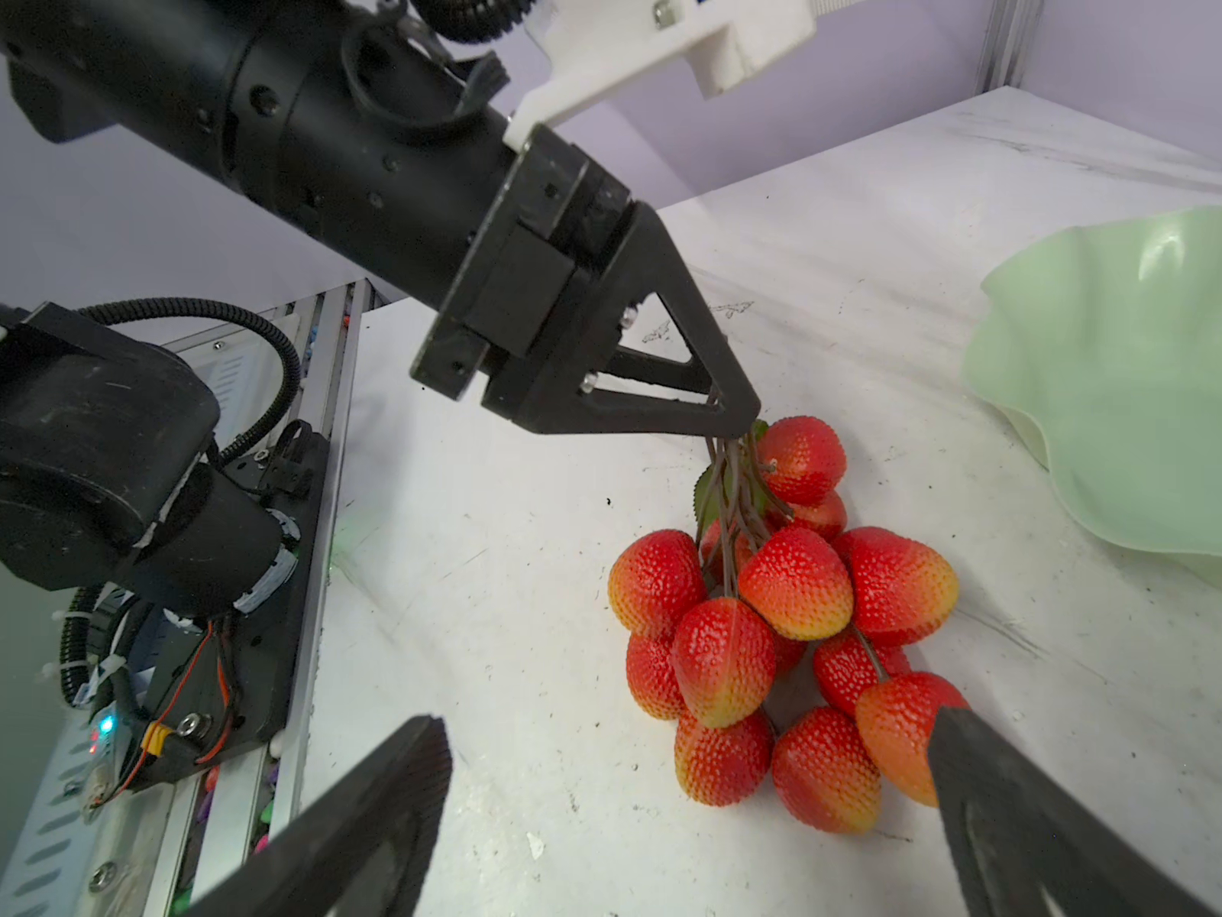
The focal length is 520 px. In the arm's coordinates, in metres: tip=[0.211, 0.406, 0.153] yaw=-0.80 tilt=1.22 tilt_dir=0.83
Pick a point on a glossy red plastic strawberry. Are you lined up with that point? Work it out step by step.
Glossy red plastic strawberry: at (657, 587)
Spot straight below the gripper: (731, 846)
Offset right in the image ≈ -0.018 m
Offset up in the image ≈ 0.066 m
Image right, in the arm's axes = (cos(yaw), sin(yaw)) = (cos(-0.80), sin(-0.80)) = (0.697, -0.717)
Image up, in the arm's axes = (-sin(yaw), cos(yaw)) = (0.717, 0.697)
Move = offset right · image right + offset up · image up = -0.018 · (0.697, -0.717) + 0.066 · (0.717, 0.697) = (0.035, 0.059) m
Target = tip + move = (0.211, 0.406) + (0.035, 0.059) = (0.246, 0.465) m
Length of the move = √(0.035² + 0.059²) = 0.069 m
Lined up (within 0.02 m)? 0.069 ≥ 0.02, so no
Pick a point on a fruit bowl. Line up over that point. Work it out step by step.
Fruit bowl: at (1192, 354)
Spot straight below the gripper: (731, 846)
Offset right in the image ≈ 0.271 m
Offset up in the image ≈ 0.198 m
Image right, in the arm's axes = (cos(yaw), sin(yaw)) = (cos(-0.80), sin(-0.80)) = (0.697, -0.717)
Image up, in the arm's axes = (-sin(yaw), cos(yaw)) = (0.717, 0.697)
Move = offset right · image right + offset up · image up = 0.271 · (0.697, -0.717) + 0.198 · (0.717, 0.697) = (0.331, -0.056) m
Target = tip + move = (0.211, 0.406) + (0.331, -0.056) = (0.542, 0.350) m
Length of the move = √(0.331² + (-0.056)²) = 0.336 m
Lined up to begin with (within 0.02 m)? 0.336 ≥ 0.02, so no
